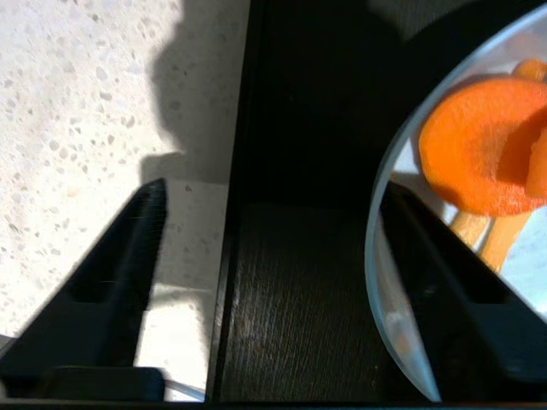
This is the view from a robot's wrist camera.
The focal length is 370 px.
1. Camera distance of the spot at pixel (339,234)?
(1) 155mm
(2) 326mm
(1) 155mm
2. The spot at pixel (249,383) and the spot at pixel (433,176): which one is nearer to the camera?
(1) the spot at pixel (249,383)
(2) the spot at pixel (433,176)
(2) the spot at pixel (433,176)
3. For this image, determine the depth of the spot at pixel (100,128).
(1) 151mm
(2) 409mm
(3) 249mm
(1) 151mm
